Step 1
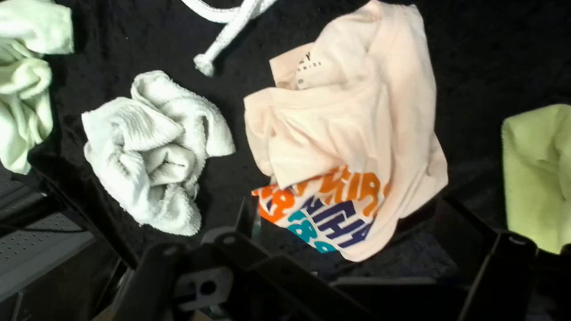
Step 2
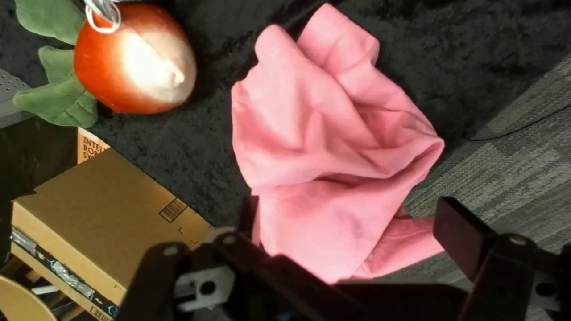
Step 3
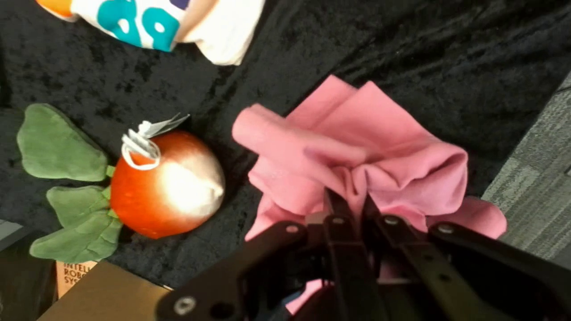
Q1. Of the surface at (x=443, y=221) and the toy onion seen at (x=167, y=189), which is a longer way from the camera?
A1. toy onion seen at (x=167, y=189)

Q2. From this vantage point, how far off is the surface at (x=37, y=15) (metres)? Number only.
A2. 0.253

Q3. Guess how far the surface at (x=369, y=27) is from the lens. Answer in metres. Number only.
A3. 0.226

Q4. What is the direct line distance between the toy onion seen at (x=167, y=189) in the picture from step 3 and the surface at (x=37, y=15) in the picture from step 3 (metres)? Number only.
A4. 0.178

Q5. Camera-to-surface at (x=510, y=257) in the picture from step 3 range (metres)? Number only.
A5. 0.104

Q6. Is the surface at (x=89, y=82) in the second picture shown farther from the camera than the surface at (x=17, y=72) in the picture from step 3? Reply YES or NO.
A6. NO

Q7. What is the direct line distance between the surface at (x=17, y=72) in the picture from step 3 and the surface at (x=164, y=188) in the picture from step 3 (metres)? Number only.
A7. 0.182

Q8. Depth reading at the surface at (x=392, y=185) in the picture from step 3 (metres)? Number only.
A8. 0.155

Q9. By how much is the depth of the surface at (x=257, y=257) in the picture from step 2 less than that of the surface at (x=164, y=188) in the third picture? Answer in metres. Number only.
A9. 0.113

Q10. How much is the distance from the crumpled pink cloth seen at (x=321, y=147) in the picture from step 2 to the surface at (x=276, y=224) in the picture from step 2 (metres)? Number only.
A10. 0.069

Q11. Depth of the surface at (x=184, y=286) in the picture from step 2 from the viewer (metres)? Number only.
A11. 0.103

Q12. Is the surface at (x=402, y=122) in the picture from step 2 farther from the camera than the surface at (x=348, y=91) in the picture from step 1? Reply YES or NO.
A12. NO

